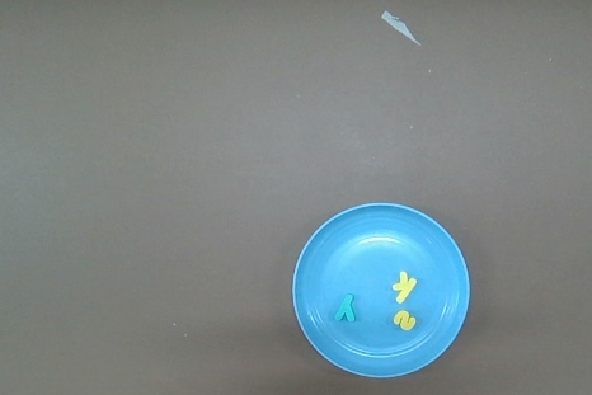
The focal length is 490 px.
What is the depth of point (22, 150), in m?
0.565
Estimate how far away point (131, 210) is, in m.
0.570
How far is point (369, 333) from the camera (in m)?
0.572
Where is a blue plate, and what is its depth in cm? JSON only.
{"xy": [383, 274], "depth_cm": 56.6}
